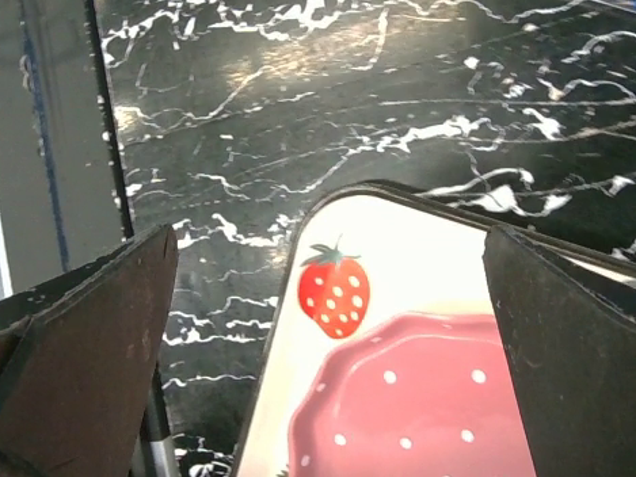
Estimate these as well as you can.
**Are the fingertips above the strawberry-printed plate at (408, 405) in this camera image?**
yes

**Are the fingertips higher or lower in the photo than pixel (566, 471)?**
higher

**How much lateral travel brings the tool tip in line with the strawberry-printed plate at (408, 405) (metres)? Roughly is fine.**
0.04 meters to the right

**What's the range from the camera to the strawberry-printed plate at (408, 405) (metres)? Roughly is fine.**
0.30 meters

